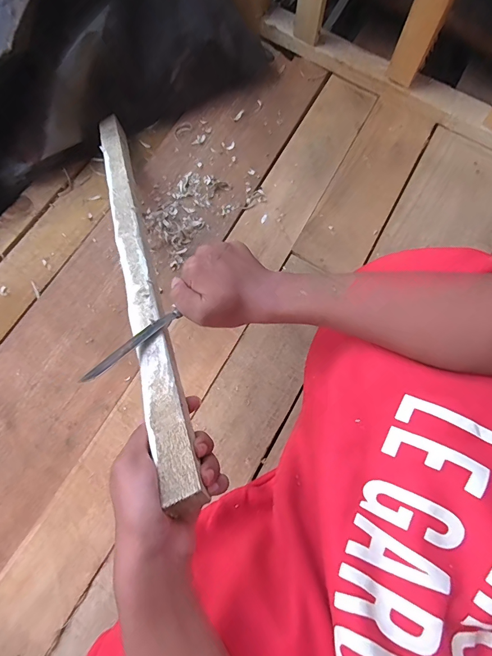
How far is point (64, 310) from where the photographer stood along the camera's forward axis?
1.937 ft

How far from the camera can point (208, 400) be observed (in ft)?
1.82

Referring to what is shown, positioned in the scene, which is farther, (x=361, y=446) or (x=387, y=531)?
(x=361, y=446)

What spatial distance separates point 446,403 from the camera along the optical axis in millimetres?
360

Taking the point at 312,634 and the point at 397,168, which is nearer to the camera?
the point at 312,634

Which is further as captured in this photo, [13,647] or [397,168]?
[397,168]

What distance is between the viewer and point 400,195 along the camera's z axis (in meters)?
0.67

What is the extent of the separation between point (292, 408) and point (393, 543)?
24.7 cm

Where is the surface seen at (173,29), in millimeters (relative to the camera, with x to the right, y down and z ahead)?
(-120, -493, 611)

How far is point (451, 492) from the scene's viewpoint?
331mm

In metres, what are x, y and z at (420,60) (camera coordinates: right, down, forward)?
(0.303, -0.464, 0.644)

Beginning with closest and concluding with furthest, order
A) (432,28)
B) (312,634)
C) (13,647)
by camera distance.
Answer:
1. (312,634)
2. (13,647)
3. (432,28)

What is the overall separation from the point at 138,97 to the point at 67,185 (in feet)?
0.66

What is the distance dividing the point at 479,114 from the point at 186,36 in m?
0.54

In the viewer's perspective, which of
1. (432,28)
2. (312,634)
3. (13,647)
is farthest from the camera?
(432,28)

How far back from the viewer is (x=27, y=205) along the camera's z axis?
2.147 feet

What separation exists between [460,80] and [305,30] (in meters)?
0.32

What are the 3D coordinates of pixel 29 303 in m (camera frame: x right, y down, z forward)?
(-0.352, -0.040, 0.602)

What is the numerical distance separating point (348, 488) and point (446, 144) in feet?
2.24

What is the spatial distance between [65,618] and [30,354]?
0.36 meters

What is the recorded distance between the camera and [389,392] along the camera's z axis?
0.38 meters

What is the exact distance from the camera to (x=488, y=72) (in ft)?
2.23

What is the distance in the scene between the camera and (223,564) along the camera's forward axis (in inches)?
15.83
